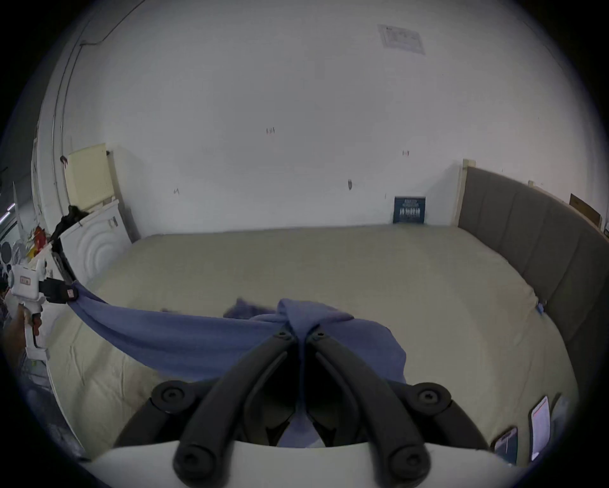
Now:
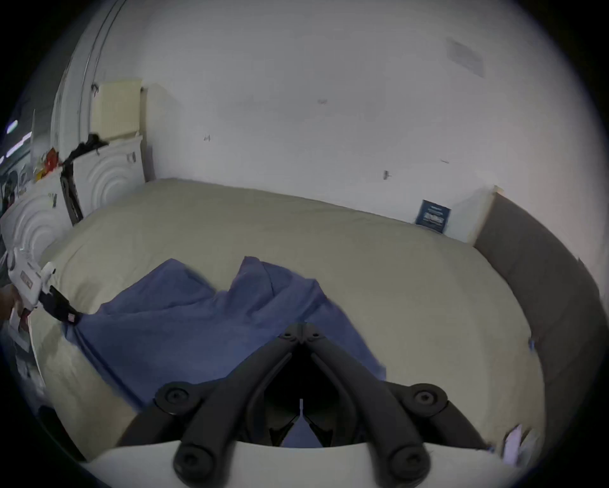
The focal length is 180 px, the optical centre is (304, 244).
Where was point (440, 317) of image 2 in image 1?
[425, 319]
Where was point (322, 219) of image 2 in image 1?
[295, 247]
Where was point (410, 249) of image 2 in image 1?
[387, 254]
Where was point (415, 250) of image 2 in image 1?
[393, 253]
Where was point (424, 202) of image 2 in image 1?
[396, 199]
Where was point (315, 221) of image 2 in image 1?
[288, 251]
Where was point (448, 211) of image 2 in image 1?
[423, 199]
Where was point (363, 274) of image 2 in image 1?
[336, 295]
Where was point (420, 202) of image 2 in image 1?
[393, 200]
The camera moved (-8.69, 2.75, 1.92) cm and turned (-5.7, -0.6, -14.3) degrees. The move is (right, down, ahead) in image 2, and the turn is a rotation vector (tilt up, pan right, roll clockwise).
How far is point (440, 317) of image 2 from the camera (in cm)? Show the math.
Same point in image 1: (425, 319)
Lens distortion: too large to triangulate
Depth by eye ≈ 31.4 cm
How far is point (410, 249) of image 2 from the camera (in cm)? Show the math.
Same point in image 1: (387, 254)
Lens distortion: too large to triangulate
Depth by eye ≈ 54.9 cm
